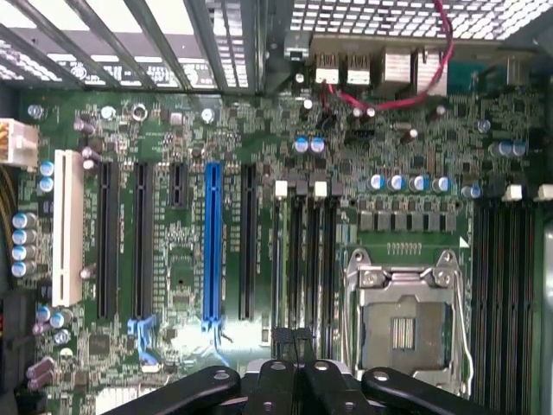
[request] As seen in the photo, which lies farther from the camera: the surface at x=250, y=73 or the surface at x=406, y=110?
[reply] The surface at x=406, y=110
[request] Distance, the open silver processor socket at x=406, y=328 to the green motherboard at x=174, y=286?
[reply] 14.5 cm
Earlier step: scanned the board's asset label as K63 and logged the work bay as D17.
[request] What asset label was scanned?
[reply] K63
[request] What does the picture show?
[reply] A green computer motherboard inside a metal case, with a black gripper at the bottom edge.
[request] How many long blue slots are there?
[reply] There is one long blue slot.
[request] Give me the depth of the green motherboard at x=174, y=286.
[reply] 20.4 cm
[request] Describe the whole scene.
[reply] A green motherboard sits in a metal case with perforated and slotted panels along the top. It has a row of long expansion slots on the left, black memory slots, and a silver processor socket on the right. A black gripper reaches in from the bottom, and a reddish-pink cable loops near the top.
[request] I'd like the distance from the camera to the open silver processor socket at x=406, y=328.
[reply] 20.9 cm
